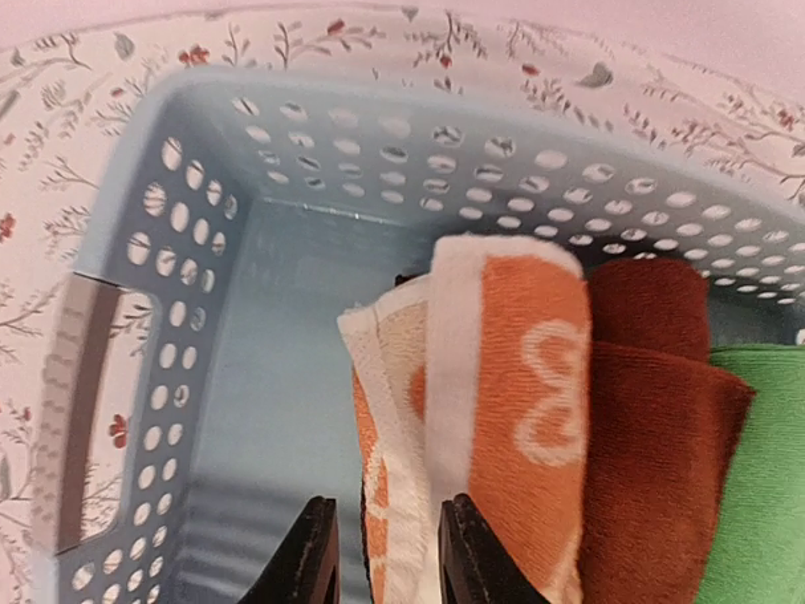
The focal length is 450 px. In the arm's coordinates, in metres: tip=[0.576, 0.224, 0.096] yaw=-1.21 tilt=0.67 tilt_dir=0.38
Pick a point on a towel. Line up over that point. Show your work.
Towel: at (667, 412)
Spot straight below the gripper: (389, 492)
Gap right in the image ≈ 0.086 m
Gap up in the image ≈ 0.016 m
Image right, in the arm's axes = (cos(yaw), sin(yaw)) = (cos(-1.21), sin(-1.21)) = (0.353, -0.936)
Image up, in the arm's axes = (-sin(yaw), cos(yaw)) = (0.936, 0.353)
Move = gap right * image right + gap up * image up = 0.086 * (0.353, -0.936) + 0.016 * (0.936, 0.353) = (0.045, -0.075) m
Target = tip + move = (0.576, 0.224) + (0.045, -0.075) = (0.621, 0.149) m
Distance to move = sqrt(0.045^2 + (-0.075)^2) = 0.087 m
Already lined up (within 0.02 m)? 0.087 >= 0.02, so no
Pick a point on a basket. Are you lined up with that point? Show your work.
Basket: at (267, 199)
Spot straight below the gripper: (389, 492)
Gap right in the image ≈ -0.050 m
Gap up in the image ≈ 0.106 m
Image right, in the arm's axes = (cos(yaw), sin(yaw)) = (cos(-1.21), sin(-1.21)) = (0.353, -0.936)
Image up, in the arm's axes = (-sin(yaw), cos(yaw)) = (0.936, 0.353)
Move = gap right * image right + gap up * image up = -0.050 * (0.353, -0.936) + 0.106 * (0.936, 0.353) = (0.082, 0.084) m
Target = tip + move = (0.576, 0.224) + (0.082, 0.084) = (0.658, 0.308) m
Distance to move = sqrt(0.082^2 + 0.084^2) = 0.117 m
Lined up (within 0.02 m)? 0.117 >= 0.02, so no
